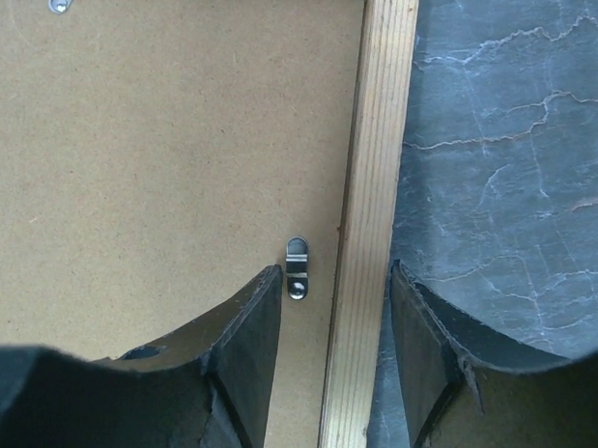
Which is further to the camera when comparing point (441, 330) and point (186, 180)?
point (186, 180)

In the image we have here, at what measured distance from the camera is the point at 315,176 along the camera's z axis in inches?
6.27

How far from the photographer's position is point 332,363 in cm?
15.0

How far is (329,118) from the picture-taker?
0.16 meters

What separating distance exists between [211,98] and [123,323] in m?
0.10

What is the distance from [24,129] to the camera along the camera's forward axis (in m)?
0.18

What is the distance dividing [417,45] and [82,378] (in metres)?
0.15

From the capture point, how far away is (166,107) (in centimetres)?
16.7

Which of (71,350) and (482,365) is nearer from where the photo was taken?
(482,365)

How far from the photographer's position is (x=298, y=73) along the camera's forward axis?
15.8 centimetres

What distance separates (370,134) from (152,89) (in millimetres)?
87

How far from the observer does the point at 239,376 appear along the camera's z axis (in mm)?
83

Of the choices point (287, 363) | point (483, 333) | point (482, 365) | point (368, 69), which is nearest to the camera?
point (482, 365)

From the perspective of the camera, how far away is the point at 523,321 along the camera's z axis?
0.501 ft

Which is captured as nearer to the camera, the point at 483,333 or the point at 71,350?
the point at 483,333

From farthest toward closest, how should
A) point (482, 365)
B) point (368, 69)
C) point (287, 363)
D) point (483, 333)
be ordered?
point (287, 363) > point (368, 69) > point (483, 333) > point (482, 365)

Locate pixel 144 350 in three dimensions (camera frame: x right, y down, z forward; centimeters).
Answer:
(-2.8, 2.3, 7.9)

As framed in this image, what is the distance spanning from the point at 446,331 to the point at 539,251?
9.2 cm

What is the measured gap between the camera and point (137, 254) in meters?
0.17

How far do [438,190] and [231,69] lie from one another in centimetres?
9.1

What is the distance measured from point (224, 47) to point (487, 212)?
118 mm

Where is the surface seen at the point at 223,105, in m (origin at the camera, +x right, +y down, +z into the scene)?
(-0.028, -0.045, 0.163)

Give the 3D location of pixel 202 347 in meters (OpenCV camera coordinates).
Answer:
(-0.018, 0.023, 0.079)
